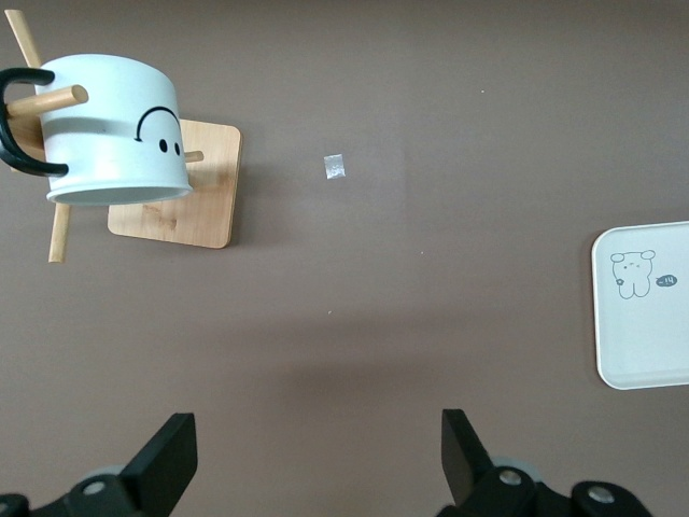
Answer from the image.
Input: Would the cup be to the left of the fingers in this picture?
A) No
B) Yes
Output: B) Yes
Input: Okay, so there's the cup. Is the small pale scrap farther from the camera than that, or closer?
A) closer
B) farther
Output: B) farther
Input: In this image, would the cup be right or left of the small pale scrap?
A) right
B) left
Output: B) left
